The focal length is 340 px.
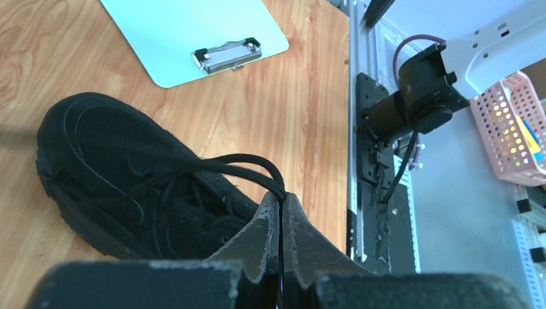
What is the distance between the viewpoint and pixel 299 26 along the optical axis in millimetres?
522

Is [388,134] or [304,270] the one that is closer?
[304,270]

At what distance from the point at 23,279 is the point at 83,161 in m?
0.091

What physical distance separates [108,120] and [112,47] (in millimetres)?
130

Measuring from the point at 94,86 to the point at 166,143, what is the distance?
11.5 cm

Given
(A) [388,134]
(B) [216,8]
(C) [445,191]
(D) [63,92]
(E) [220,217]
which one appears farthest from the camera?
(C) [445,191]

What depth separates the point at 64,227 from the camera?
25.1cm

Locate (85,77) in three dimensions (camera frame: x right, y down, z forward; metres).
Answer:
(-0.167, -0.069, 0.304)

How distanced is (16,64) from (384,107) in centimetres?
41.7

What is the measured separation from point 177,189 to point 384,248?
1.017 ft

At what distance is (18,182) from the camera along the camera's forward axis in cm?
24.7

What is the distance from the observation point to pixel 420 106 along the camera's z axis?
1.363ft

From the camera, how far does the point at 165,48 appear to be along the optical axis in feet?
1.185

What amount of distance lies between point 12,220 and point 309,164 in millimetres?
292

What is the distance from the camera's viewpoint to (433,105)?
0.406 m

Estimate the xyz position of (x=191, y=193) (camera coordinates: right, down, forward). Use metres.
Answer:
(-0.055, 0.027, 0.228)

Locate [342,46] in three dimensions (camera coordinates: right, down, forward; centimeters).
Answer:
(11.8, -18.3, 57.0)

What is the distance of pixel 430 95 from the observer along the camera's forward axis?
0.400m

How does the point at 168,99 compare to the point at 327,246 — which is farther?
the point at 168,99

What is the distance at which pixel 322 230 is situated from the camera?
1.272 ft

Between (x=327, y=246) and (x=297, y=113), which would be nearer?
(x=327, y=246)

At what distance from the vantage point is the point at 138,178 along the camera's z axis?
0.221 metres

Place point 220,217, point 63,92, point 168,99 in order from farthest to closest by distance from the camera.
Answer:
1. point 168,99
2. point 63,92
3. point 220,217
